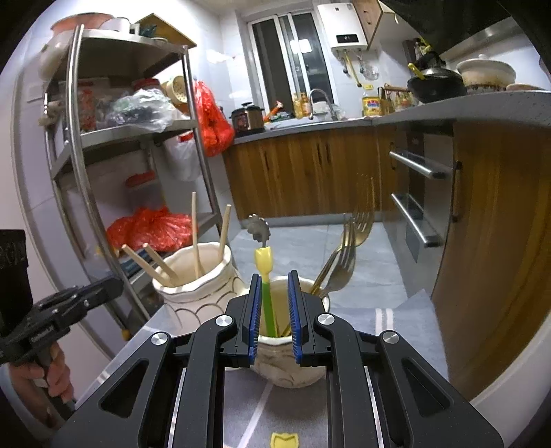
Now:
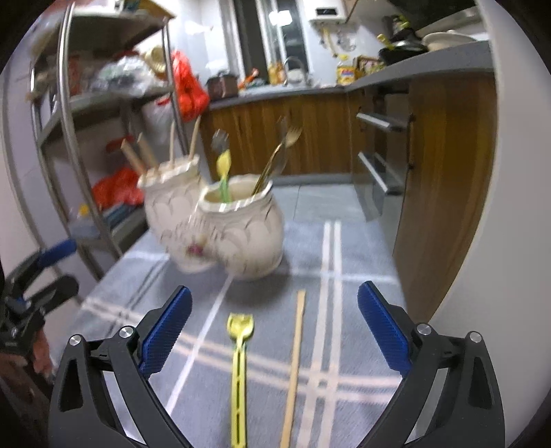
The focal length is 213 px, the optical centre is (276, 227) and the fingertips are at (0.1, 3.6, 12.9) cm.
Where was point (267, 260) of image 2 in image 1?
[315, 374]
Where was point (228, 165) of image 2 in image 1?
[270, 262]
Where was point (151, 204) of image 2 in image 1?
[173, 309]
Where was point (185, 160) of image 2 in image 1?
[215, 254]
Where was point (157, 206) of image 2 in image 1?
[182, 313]
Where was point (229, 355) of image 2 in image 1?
out of view
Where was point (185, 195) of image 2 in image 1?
[217, 303]
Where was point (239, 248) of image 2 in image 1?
[287, 374]
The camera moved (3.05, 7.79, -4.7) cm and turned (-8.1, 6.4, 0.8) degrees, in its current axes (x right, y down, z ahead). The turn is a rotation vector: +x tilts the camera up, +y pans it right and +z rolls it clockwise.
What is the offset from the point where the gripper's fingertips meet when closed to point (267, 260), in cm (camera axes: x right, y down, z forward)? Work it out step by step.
Match in image 1: (315, 374)
Lens distortion: too large to triangulate
Depth ≈ 22.9 cm
Right of the camera = (x - centre x) * depth / focal length = (267 - 276) * 22.9 / 213 = -1.0 cm
Down from the camera = (y - centre y) * depth / focal length = (260 - 227) * 22.9 / 213 = 3.5 cm
From the fingertips = (right, down, depth) - fingertips = (-1.0, 3.5, 22.9) - (0.1, 3.6, 12.9) = (-1.1, -0.1, 10.0) cm
Between the fingers? no
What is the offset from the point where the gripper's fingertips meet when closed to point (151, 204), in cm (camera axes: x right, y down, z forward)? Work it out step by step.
Match in image 1: (173, 309)
Lens distortion: too large to triangulate
Depth ≈ 20.9 cm
Right of the camera ≈ -14.1 cm
Down from the camera ≈ -2.6 cm
From the fingertips = (right, down, depth) - fingertips = (-14.1, -2.6, 20.9) - (0.1, 3.6, 12.9) = (-14.2, -6.2, 8.0) cm
Between the fingers? no
